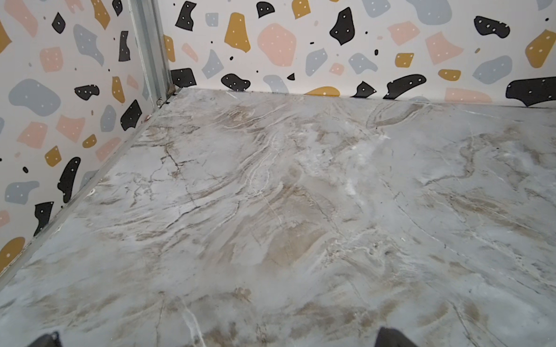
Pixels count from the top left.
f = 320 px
- distance camera to point (106, 304) (centimetres): 21.3
- measured distance point (82, 232) to point (106, 304) (centimetres): 8.2
- far object point (65, 43) vs point (495, 227): point (65, 43)
- depth to point (179, 242) (centimetres): 26.0
- line length point (339, 241) to point (173, 288) (centimetres): 13.7
- depth at point (173, 288) (centimetres): 22.8
- 3D distance between point (179, 242) and point (65, 43) (centimetres): 27.0
